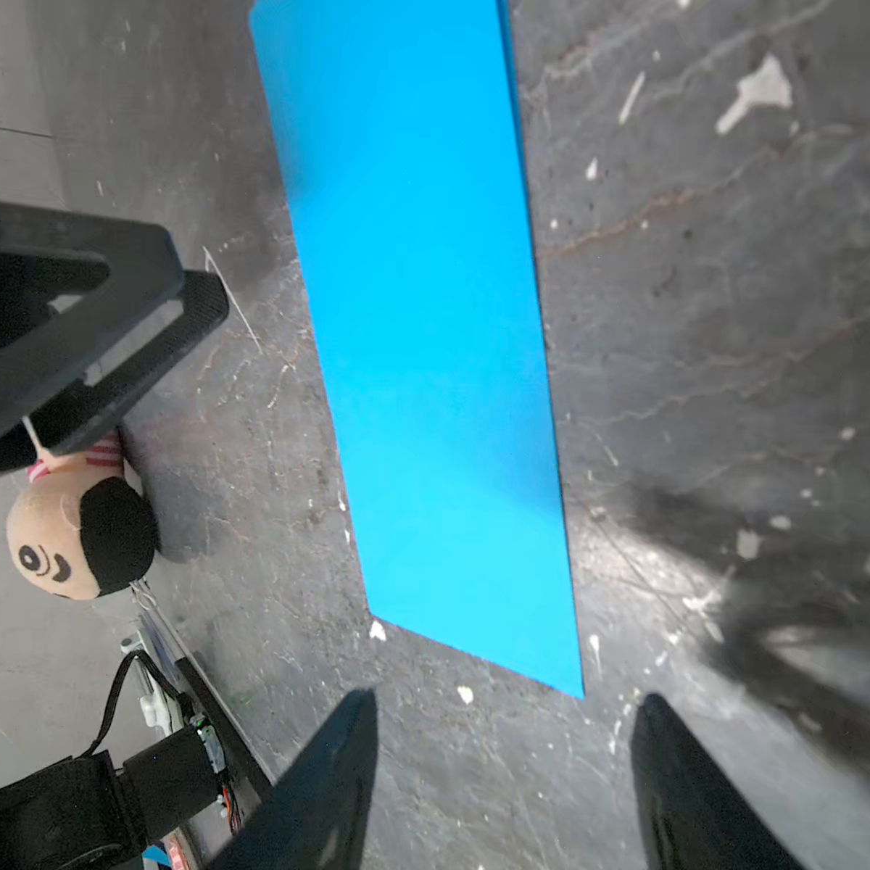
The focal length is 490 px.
For the fingers to line up with the blue paper at (387,80), the hand should shift 1.2 in left.
Only counting the approach direction, the blue paper at (387,80) is forward of the fingertip plane by 3.9 in.
Aligning the fingers with the blue paper at (387,80), as seen in the wrist camera, takes a vertical move of 4.3 in up.
